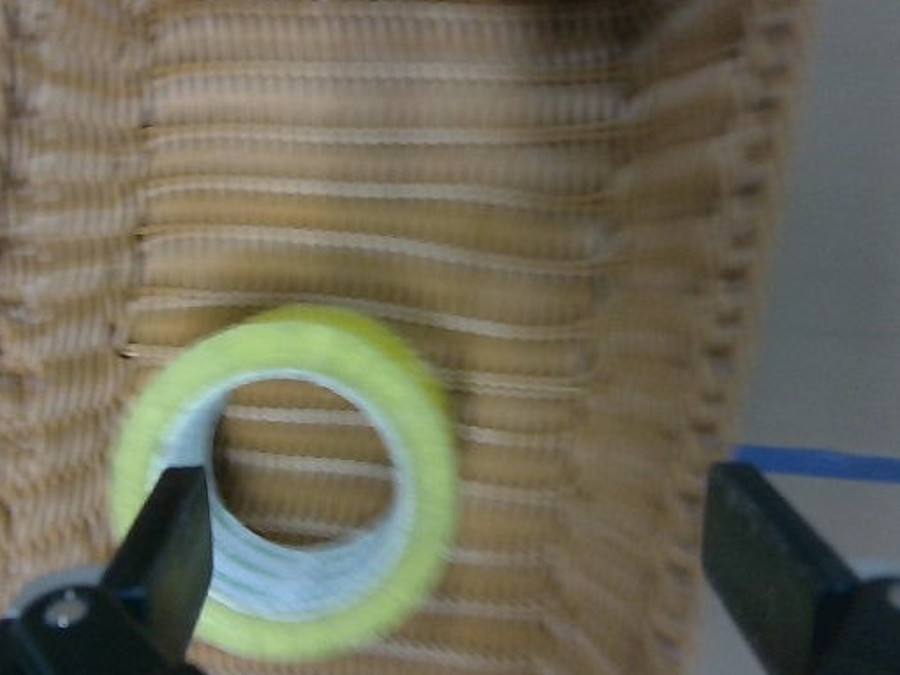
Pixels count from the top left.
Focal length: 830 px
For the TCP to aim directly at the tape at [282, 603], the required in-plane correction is 5.3 cm to the left and 9.4 cm down.
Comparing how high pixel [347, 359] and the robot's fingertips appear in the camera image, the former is higher.
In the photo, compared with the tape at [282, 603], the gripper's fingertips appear higher.
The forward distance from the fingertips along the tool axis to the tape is 10.4 cm.
